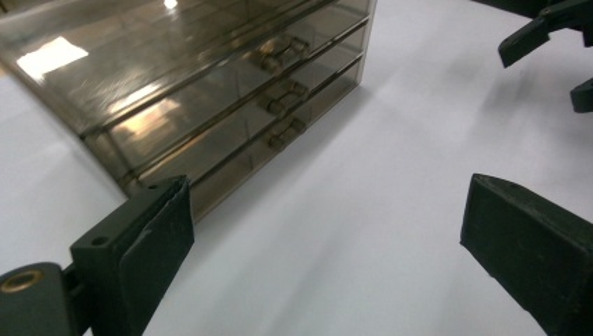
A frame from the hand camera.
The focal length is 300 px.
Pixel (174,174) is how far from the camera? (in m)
Around 0.169 m.
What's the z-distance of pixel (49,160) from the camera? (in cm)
Around 23.9 cm.
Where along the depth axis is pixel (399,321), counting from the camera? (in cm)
Around 17.6 cm.
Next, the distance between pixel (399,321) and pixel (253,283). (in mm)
Around 89 mm.
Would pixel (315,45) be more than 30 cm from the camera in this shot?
No.
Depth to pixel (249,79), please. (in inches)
Around 7.1 in.
